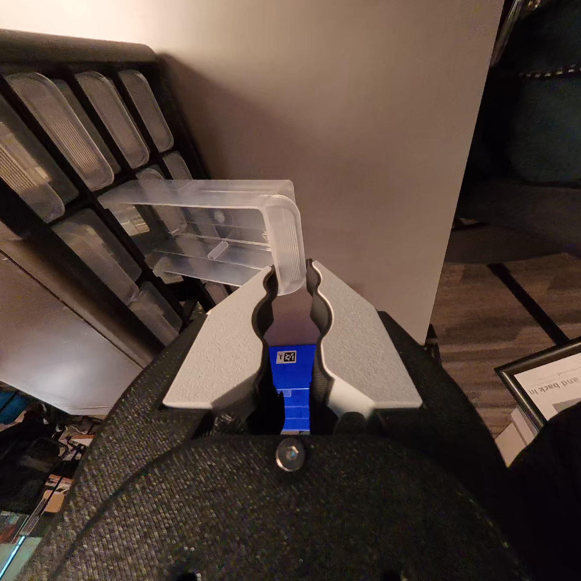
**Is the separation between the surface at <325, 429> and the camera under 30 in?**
Yes

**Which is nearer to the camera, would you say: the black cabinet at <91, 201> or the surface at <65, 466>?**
The black cabinet at <91, 201>

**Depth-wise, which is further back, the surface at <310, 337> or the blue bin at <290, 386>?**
The surface at <310, 337>

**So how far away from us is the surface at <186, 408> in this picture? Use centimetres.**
6.3 cm

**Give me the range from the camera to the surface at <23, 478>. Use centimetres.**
267.1 cm

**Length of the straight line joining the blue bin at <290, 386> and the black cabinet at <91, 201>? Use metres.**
0.370 m

